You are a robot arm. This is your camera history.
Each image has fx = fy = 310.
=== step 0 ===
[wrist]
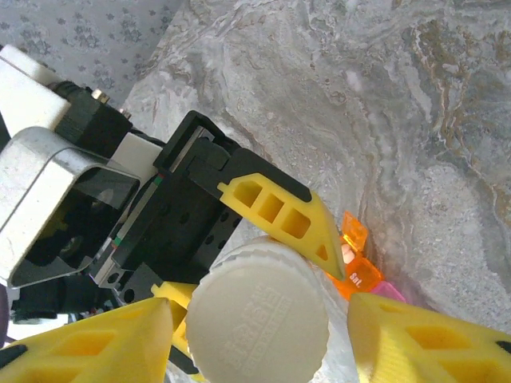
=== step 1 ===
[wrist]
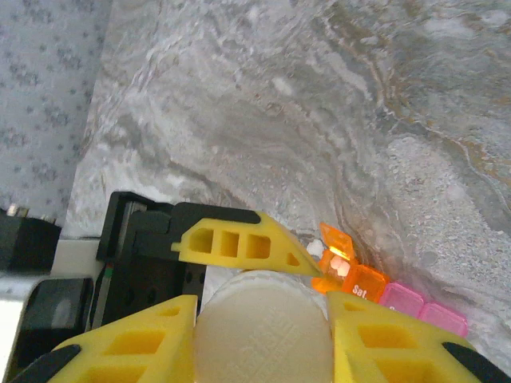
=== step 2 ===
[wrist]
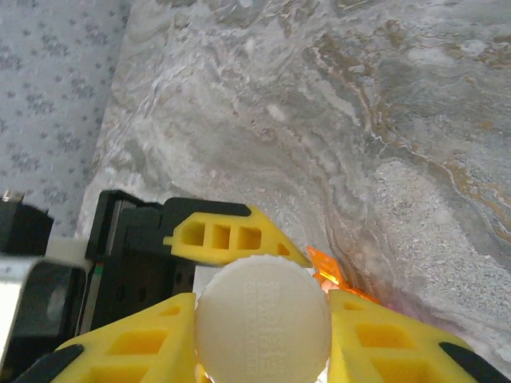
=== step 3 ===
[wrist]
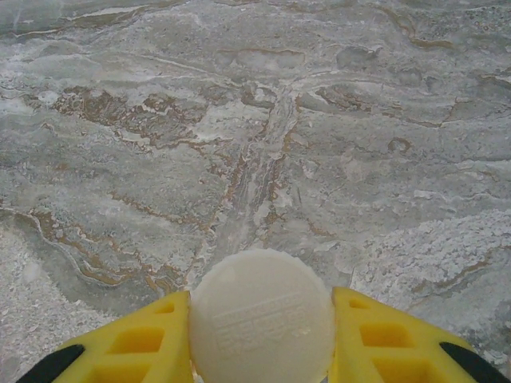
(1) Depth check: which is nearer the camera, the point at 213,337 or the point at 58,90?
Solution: point at 213,337
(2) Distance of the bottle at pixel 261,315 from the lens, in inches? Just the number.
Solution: 3.2
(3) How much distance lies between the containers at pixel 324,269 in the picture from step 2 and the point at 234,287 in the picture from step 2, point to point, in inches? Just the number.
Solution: 7.4
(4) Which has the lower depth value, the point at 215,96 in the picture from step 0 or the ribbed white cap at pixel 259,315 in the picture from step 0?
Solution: ribbed white cap at pixel 259,315 in the picture from step 0
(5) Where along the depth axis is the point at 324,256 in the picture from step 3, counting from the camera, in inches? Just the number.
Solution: 7.5
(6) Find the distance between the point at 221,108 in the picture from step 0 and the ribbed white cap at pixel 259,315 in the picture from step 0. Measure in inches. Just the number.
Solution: 16.8
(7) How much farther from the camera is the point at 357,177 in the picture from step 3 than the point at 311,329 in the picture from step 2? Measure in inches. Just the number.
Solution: 4.8
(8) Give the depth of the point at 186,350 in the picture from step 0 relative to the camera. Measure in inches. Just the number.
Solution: 4.9
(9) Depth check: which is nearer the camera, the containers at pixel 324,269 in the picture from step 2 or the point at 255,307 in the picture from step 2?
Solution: point at 255,307 in the picture from step 2
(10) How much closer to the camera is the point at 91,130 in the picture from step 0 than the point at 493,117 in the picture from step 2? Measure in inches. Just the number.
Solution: 5.2
